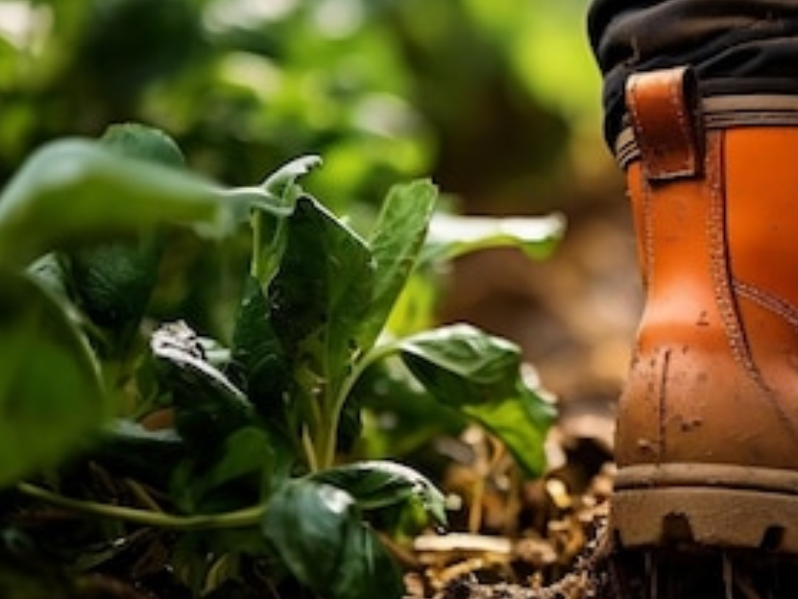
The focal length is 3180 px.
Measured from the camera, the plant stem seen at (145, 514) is 127.2 cm away.
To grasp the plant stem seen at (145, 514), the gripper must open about 0.6 cm.
